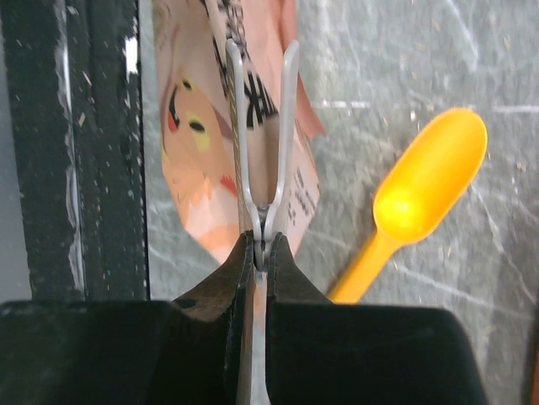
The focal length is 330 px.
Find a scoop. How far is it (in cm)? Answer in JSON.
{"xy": [436, 168], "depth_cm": 28.1}
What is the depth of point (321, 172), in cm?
31.9
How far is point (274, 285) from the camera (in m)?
0.09
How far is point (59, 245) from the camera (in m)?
0.32
